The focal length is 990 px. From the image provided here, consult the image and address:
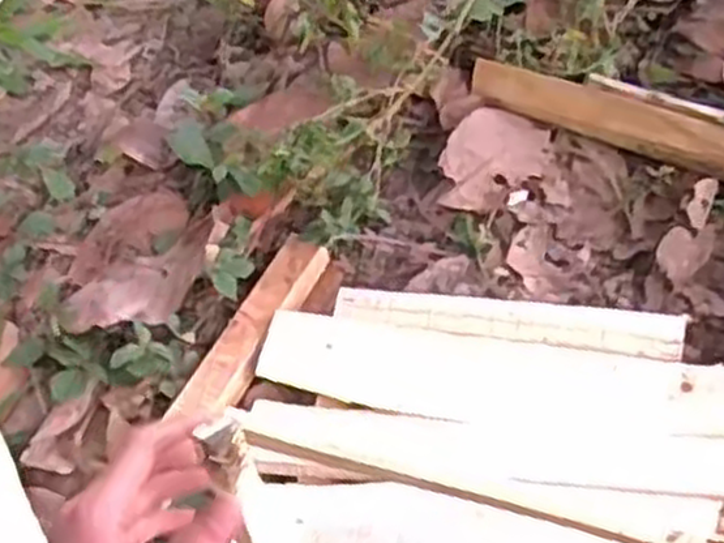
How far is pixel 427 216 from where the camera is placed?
0.855m

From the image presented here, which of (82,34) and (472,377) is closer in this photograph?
(472,377)

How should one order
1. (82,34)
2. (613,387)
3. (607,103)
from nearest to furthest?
(613,387) < (607,103) < (82,34)

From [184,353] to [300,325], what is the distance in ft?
0.307

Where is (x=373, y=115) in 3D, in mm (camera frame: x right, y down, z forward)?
(10, -136, 868)

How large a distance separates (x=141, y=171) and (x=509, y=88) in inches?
13.29

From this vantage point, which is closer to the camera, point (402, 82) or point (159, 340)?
point (159, 340)

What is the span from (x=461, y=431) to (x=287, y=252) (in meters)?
0.202

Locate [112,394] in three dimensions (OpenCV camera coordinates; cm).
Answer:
(-19.3, 9.6, 76.9)

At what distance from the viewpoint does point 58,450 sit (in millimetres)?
748

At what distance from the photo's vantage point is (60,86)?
95.5cm

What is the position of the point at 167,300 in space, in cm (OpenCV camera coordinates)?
(-15.5, 2.3, 79.2)

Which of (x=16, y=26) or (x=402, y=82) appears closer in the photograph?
(x=402, y=82)

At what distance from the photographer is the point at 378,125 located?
85.2cm

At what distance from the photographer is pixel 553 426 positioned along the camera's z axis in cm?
71.5

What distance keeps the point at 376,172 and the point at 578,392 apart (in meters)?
0.263

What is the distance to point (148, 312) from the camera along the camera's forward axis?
0.781 m

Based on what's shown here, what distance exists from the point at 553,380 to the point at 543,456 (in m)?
0.056

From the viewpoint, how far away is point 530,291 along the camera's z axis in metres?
0.788

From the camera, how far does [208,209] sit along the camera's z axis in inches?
33.81

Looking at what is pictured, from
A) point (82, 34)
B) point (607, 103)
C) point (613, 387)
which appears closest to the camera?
point (613, 387)

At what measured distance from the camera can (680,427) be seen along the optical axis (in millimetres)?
688

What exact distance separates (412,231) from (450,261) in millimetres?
50
